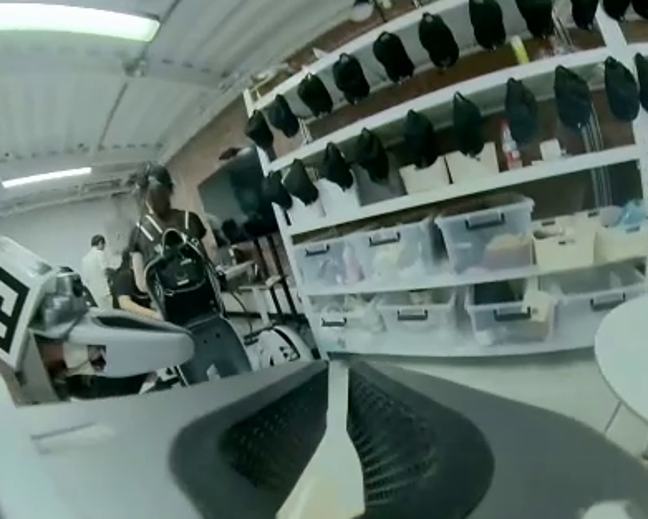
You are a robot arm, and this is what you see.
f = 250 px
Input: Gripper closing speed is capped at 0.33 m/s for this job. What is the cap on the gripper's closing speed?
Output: The gripper's closing speed is capped at 0.33 m/s.
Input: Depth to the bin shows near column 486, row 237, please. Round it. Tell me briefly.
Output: Its depth is about 1.0 meters.
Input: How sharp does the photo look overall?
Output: Soft and slightly blurry
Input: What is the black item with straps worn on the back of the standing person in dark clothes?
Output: Backpack
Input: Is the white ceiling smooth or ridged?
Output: Ridged
